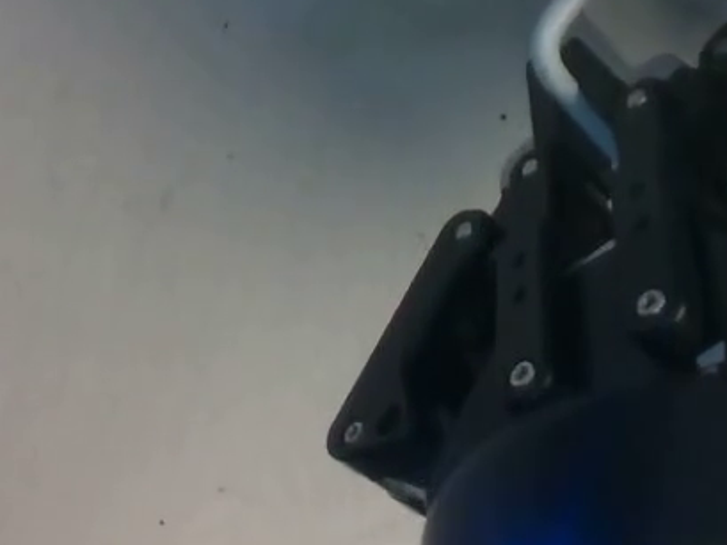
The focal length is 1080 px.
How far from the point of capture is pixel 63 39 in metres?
0.474

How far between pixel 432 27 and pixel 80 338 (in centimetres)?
22.1

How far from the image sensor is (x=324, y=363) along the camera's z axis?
1.817 feet

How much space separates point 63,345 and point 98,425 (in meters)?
0.044

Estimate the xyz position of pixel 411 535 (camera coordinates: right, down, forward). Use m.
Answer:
(0.027, 0.145, 0.600)

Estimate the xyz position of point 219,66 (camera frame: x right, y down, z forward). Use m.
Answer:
(-0.065, -0.093, 0.494)

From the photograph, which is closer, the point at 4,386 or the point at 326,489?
the point at 4,386

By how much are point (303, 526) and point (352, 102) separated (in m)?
0.227

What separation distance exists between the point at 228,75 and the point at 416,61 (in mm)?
90

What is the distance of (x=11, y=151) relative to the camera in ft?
1.584

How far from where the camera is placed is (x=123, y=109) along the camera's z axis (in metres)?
0.489

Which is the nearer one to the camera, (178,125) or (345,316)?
(178,125)

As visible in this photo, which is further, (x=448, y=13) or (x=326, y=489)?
(x=326, y=489)

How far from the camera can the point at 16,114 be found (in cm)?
47.9

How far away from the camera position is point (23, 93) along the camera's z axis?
1.563 ft

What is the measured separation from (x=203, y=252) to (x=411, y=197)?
10.5cm

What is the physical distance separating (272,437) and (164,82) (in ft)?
0.617

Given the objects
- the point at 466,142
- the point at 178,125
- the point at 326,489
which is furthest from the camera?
the point at 326,489

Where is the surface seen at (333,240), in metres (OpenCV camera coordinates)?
(-0.015, -0.016, 0.534)

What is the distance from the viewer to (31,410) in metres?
0.521

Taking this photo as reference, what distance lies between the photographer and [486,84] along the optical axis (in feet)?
1.736

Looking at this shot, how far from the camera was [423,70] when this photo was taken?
519 millimetres

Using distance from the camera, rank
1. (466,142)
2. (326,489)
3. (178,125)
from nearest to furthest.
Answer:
(178,125)
(466,142)
(326,489)
